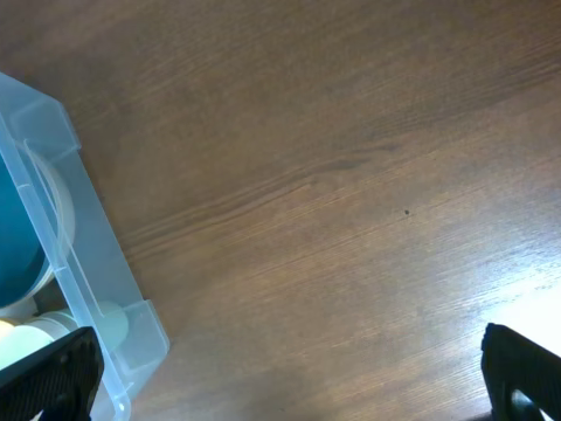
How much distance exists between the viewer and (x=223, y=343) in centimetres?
45.3

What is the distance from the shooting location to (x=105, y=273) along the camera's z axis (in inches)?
16.32

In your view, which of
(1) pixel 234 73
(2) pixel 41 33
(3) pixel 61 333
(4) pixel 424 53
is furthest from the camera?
(2) pixel 41 33

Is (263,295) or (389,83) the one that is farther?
(263,295)

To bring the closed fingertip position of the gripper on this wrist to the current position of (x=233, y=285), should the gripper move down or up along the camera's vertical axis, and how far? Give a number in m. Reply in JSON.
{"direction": "down", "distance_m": 0.054}

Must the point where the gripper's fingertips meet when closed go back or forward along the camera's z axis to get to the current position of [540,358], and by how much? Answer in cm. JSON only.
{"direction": "back", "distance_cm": 2.3}

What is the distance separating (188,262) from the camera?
455mm

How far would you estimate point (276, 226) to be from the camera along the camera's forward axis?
17.20 inches

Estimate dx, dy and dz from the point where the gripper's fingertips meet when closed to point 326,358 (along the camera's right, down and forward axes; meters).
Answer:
(0.053, 0.136, 0.341)

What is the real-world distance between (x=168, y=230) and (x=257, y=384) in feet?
0.69

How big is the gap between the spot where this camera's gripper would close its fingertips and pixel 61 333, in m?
0.34

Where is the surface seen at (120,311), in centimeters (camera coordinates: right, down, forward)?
(-17.3, 11.0, 41.1)

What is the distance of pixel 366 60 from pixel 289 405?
40.4 centimetres

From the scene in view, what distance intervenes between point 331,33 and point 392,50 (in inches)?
2.73

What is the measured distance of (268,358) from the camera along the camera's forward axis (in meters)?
0.45

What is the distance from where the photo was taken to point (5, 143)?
13.19 inches

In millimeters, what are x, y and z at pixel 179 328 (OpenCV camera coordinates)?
(-123, 143, 461)

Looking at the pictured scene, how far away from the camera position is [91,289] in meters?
0.37

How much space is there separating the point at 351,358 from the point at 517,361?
14.99 inches

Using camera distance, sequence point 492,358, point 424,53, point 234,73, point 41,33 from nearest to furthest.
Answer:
point 492,358, point 424,53, point 234,73, point 41,33

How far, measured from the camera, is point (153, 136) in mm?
454

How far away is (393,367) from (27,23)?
1.990ft

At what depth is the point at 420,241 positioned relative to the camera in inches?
16.29

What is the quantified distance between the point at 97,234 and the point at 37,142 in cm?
11.5

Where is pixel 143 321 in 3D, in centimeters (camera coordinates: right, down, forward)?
(-16.0, 12.9, 44.2)

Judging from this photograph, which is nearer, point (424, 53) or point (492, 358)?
point (492, 358)
